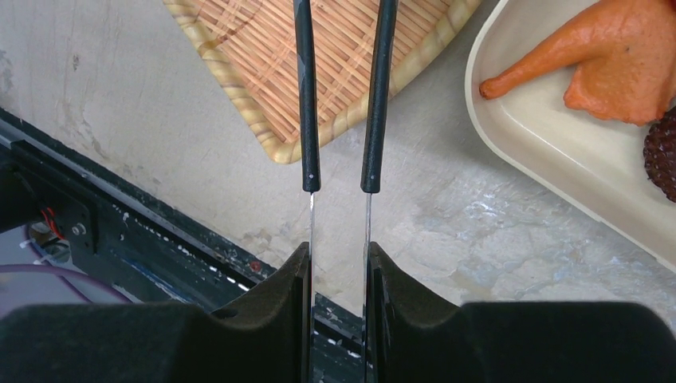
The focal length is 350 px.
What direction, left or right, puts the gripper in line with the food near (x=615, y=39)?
right
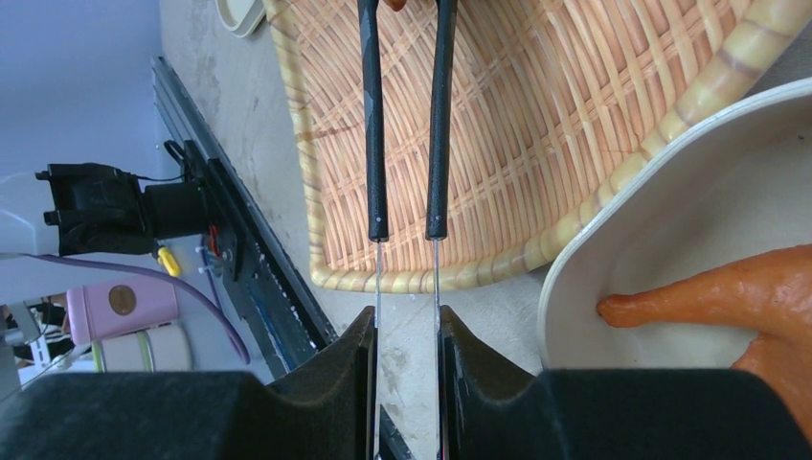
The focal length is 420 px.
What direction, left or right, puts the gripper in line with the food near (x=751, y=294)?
right
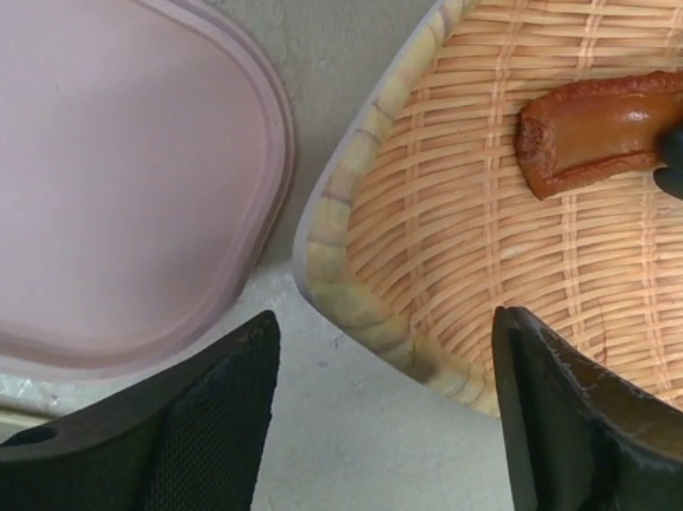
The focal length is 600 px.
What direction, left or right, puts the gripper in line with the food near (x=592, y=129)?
right
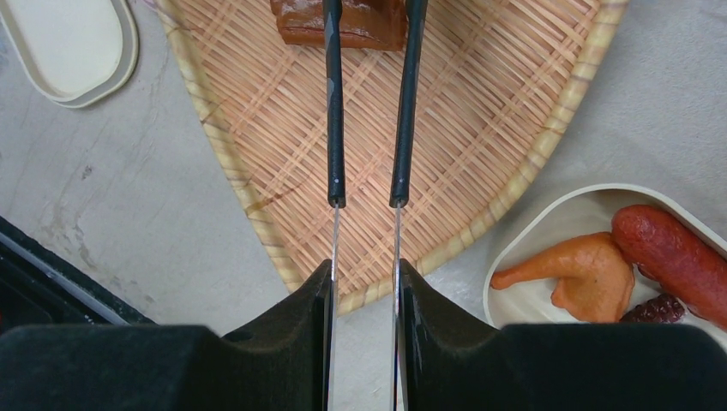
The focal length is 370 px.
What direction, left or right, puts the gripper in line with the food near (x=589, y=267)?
right
